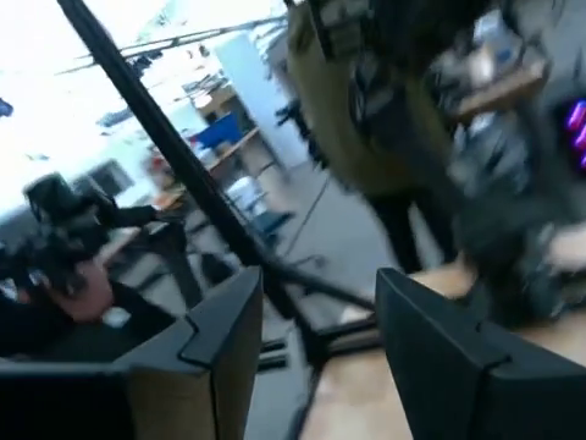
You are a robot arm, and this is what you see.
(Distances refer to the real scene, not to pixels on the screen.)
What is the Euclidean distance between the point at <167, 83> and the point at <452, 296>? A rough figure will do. approximately 498 centimetres
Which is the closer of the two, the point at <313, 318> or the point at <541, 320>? the point at <541, 320>
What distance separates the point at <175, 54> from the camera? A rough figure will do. approximately 490 centimetres
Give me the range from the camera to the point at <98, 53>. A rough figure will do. approximately 58 centimetres
